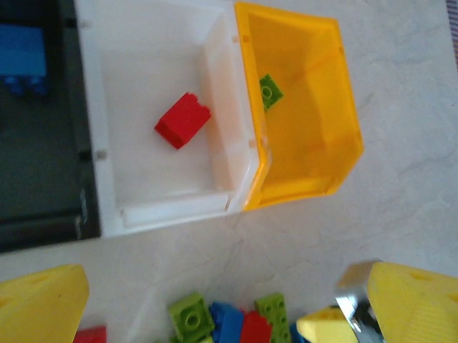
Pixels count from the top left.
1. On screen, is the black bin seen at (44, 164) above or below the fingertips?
In the photo, the black bin seen at (44, 164) is above the fingertips.
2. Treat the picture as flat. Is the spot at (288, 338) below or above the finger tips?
In the picture, the spot at (288, 338) is below the finger tips.
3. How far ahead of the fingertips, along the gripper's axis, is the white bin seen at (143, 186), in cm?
About 16cm, forward only.
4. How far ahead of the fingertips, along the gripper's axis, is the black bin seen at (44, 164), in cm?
About 14cm, forward only.
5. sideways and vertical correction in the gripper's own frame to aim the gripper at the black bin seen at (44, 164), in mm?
The in-plane displacement from the gripper axis to the black bin seen at (44, 164) amounts to 151mm left and 24mm down.
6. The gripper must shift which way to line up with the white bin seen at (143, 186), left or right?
Left, as far as I can tell.
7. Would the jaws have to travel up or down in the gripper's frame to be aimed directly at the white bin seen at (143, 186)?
For pointing at the white bin seen at (143, 186), the required vertical shift in gripper coordinates is down.
